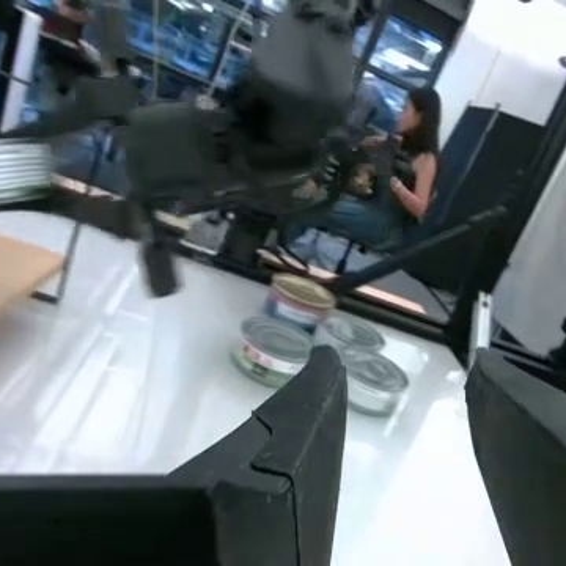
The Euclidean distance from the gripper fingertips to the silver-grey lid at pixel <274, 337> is 436 mm.
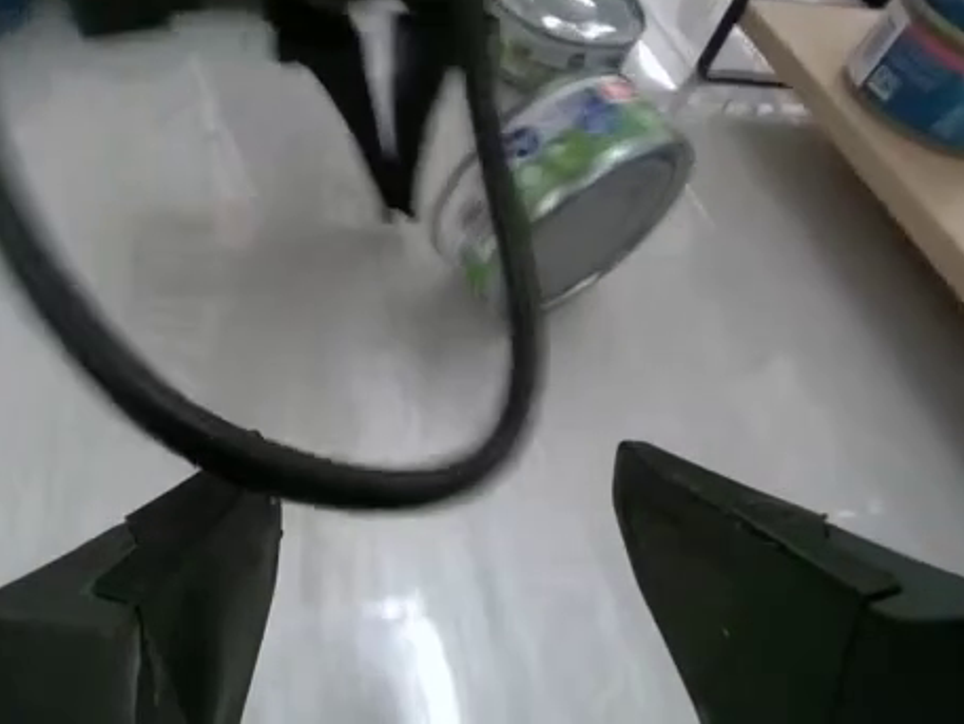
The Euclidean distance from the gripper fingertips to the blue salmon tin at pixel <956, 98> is 307 mm.
